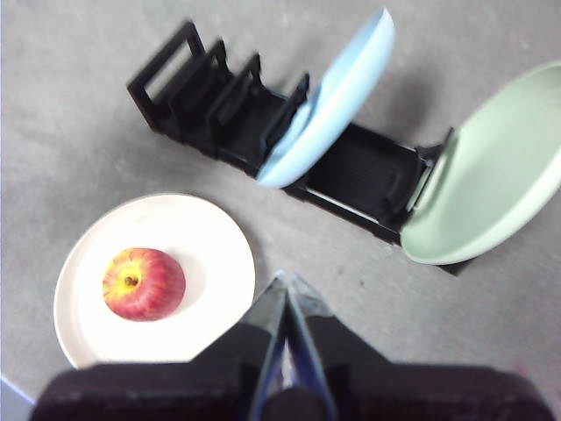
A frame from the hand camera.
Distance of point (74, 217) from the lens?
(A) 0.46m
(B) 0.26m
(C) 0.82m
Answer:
A
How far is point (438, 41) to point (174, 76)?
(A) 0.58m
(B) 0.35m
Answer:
B
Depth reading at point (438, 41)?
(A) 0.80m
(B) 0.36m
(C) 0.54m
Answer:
C
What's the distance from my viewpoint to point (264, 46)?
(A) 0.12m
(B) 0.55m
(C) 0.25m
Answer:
B
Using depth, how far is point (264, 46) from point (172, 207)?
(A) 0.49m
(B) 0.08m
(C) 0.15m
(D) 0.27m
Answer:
D
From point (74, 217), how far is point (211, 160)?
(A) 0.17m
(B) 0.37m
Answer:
A
